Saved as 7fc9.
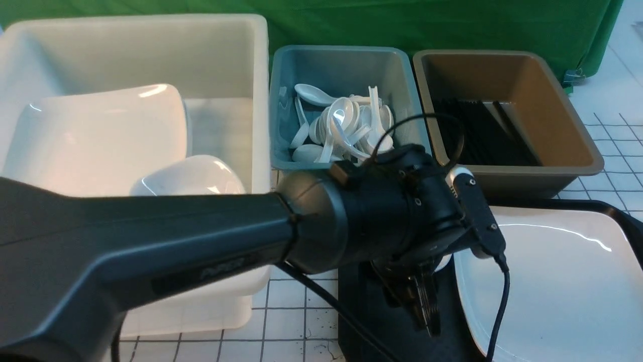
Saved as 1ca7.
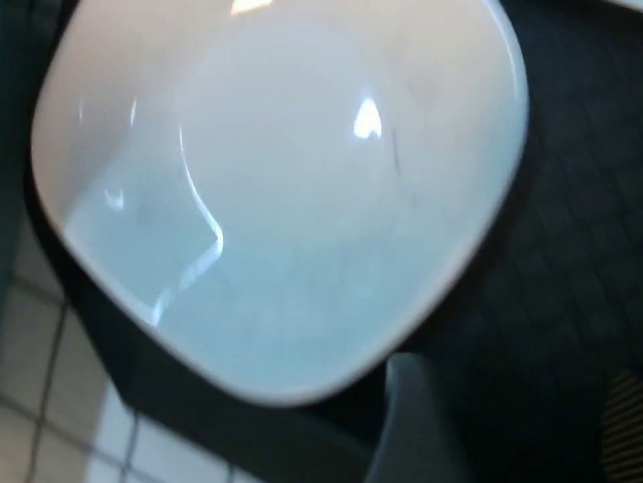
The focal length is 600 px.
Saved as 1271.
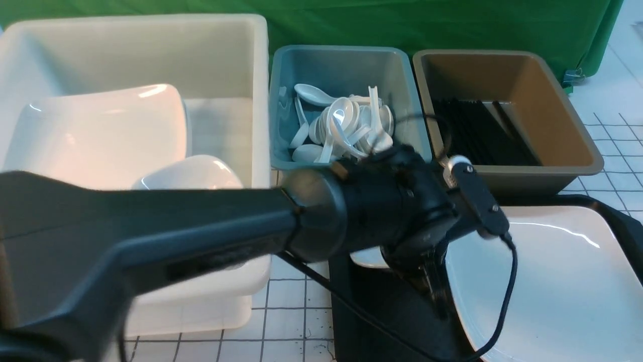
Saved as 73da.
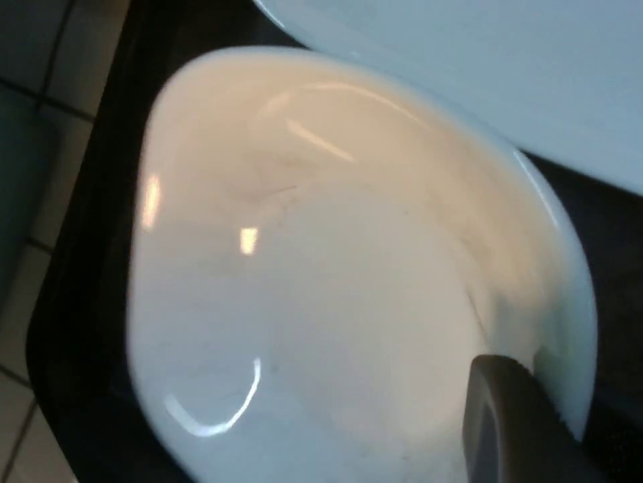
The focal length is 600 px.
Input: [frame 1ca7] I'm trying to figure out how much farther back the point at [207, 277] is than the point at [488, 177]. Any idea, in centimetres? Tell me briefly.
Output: 3.6 cm, approximately.
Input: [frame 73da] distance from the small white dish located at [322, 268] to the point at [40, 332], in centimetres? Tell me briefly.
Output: 9.6 cm or so.
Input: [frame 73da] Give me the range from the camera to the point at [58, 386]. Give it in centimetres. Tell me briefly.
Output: Somewhere near 18.1 cm.
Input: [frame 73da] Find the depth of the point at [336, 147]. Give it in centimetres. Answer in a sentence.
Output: It's roughly 13.5 cm from the lens.
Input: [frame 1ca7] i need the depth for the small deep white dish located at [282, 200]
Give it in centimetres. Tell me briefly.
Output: Depth: 17.5 cm.
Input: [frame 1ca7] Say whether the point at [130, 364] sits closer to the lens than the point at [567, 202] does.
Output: No
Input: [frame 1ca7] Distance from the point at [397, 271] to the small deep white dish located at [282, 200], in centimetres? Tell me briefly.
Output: approx 4.0 cm
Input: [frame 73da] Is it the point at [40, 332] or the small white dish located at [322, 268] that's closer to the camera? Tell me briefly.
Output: The small white dish located at [322, 268], it seems.
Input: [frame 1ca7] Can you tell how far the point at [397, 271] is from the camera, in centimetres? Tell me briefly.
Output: Looks like 15.9 cm.
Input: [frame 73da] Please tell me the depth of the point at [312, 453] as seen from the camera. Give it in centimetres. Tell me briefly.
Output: About 14.1 cm.
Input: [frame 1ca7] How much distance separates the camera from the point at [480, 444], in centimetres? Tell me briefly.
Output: Depth: 17.1 cm.
